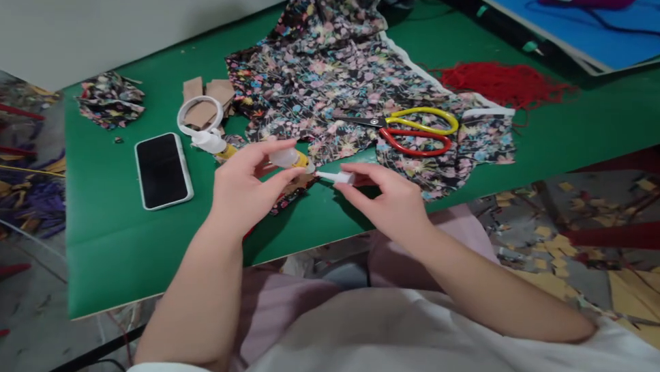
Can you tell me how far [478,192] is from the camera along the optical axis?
0.881 ft

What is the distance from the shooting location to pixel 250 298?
314 mm

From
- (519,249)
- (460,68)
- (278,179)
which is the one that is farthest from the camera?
(519,249)

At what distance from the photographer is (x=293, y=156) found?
205mm

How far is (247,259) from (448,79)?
0.43 metres

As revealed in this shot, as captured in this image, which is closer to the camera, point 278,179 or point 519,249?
point 278,179

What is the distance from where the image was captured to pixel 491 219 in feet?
3.12

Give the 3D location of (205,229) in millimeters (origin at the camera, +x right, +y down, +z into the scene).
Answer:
(-114, 52, 190)

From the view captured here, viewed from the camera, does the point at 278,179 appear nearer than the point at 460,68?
Yes

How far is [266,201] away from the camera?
0.652 feet

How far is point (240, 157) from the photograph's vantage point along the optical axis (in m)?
0.18

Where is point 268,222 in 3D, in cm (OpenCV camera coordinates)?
(-8.1, 6.3, 27.9)

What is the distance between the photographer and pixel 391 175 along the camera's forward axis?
0.688ft

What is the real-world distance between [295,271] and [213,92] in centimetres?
92.7

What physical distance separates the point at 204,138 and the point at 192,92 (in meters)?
0.18

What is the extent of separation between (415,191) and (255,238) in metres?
0.21

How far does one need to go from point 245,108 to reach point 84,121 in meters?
0.34

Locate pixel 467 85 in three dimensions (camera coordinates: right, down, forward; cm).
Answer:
(18.7, -18.3, 29.8)

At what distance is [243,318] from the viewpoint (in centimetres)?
29.2

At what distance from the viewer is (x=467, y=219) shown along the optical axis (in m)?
0.40

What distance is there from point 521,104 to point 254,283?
50.7 centimetres

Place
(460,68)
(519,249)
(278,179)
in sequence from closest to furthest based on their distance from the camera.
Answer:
1. (278,179)
2. (460,68)
3. (519,249)
